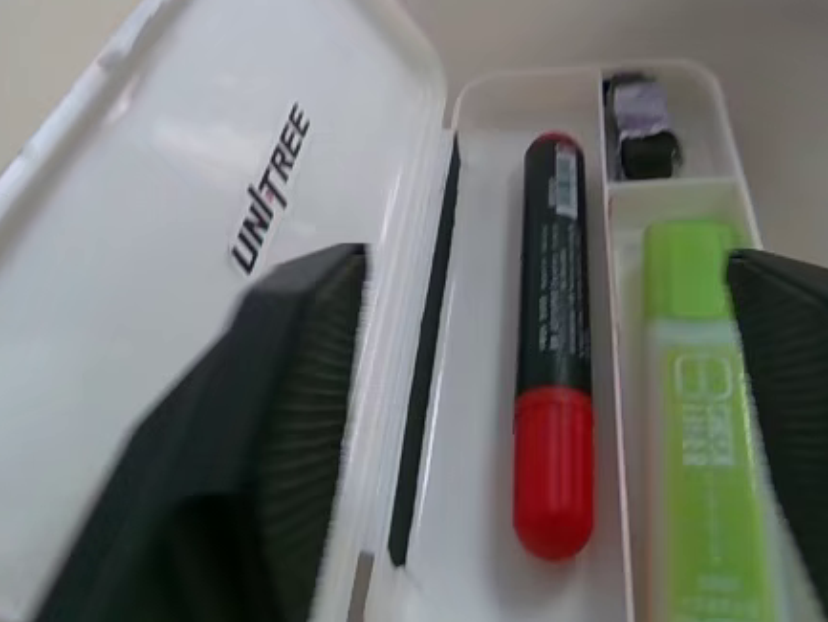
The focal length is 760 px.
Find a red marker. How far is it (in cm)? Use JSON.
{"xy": [551, 515], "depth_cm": 15.7}
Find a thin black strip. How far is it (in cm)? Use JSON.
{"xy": [429, 333], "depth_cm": 20.6}
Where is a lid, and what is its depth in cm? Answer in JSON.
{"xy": [683, 249], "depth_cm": 19.7}
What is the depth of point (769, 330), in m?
0.09
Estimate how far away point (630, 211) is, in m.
0.22
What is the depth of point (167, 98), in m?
0.15
